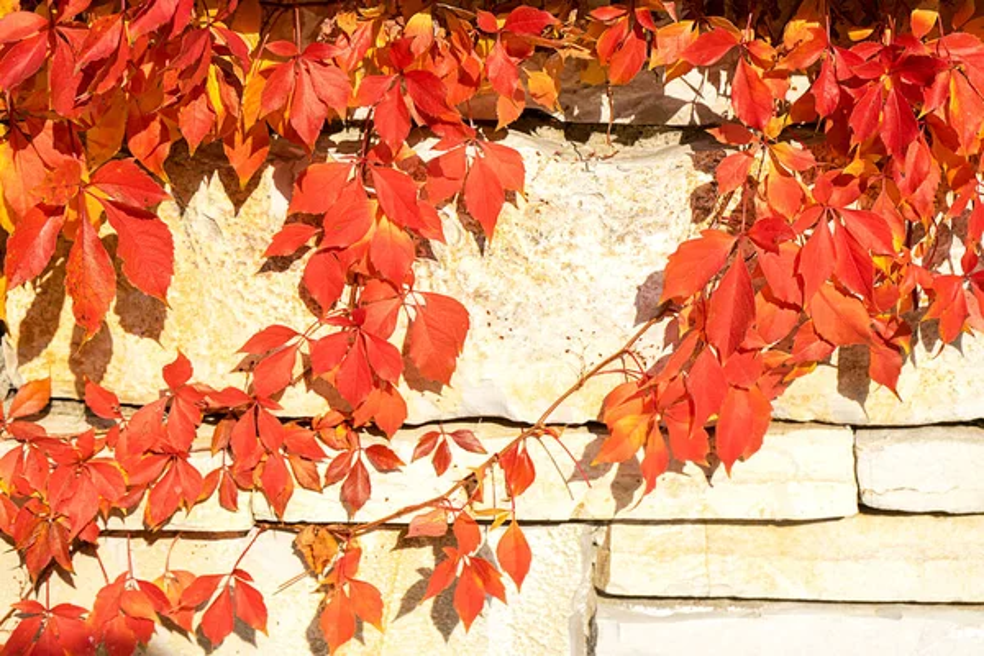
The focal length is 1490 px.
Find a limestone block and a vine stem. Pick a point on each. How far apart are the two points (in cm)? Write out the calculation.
Limestone block: at (617, 491), depth ≈ 111.6 cm
Vine stem: at (520, 437), depth ≈ 110.5 cm
Gap in the image plane ≈ 8.3 cm
Depth gap = 111.6 − 110.5 = 1.1 cm
Distance = √(gap in the image plane² + depth gap²) = √(8.3² + 1.1²) = 8.4 cm
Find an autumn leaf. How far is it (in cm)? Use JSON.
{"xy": [89, 279], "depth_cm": 100.9}
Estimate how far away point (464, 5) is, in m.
1.047
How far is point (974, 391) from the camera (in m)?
1.103
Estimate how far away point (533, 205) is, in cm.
108.1
